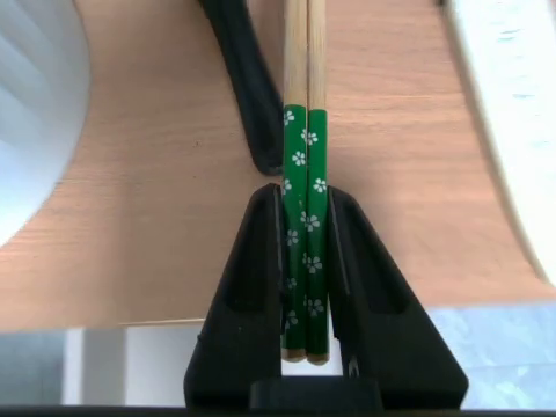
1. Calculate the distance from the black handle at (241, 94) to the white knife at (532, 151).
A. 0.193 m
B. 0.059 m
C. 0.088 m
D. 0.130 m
D
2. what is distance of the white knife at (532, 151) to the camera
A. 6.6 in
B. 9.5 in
A
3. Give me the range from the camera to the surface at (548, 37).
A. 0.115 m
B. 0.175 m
B
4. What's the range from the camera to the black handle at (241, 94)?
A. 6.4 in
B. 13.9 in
A
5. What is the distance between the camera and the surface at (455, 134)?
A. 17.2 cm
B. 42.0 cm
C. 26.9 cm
A
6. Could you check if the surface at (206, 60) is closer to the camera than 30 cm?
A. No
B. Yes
B
